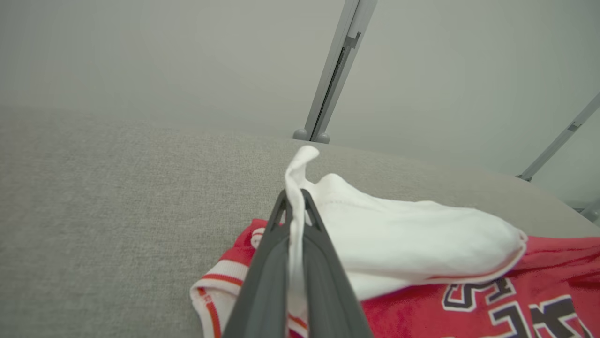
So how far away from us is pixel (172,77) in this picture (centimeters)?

~52 cm

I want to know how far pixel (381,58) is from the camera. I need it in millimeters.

~587 mm

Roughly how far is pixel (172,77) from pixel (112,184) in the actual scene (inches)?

~18 in

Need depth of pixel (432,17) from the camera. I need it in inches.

~21 in

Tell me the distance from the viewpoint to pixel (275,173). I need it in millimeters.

~234 mm

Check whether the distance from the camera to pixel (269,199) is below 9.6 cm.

nope

